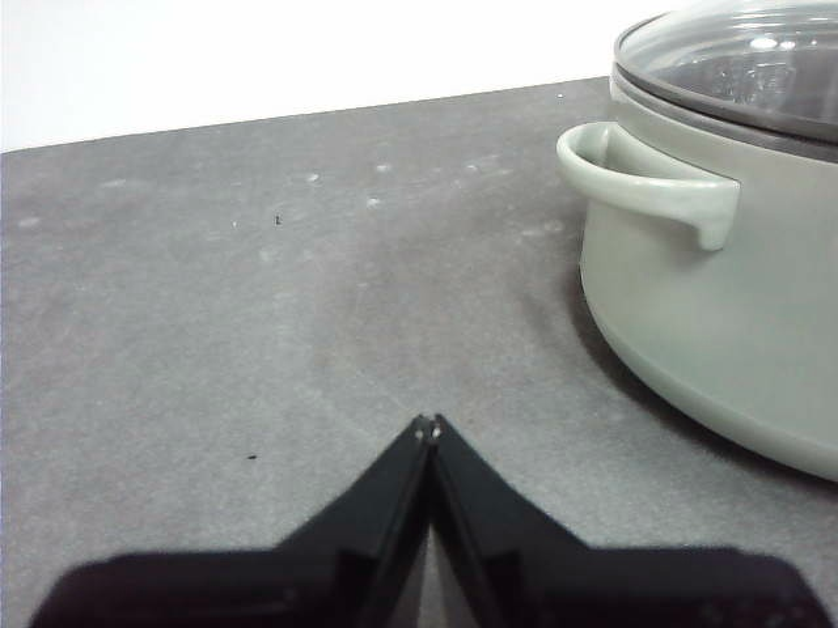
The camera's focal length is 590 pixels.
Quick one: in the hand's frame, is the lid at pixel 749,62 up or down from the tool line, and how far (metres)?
It's 0.087 m up.

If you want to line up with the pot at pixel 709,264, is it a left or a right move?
Right, as far as I can tell.

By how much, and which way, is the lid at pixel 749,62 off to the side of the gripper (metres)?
Should be 0.173 m right.

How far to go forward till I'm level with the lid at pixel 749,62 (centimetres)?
Looks like 23.5 cm.

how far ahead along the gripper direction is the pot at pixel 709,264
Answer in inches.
3.3 in.

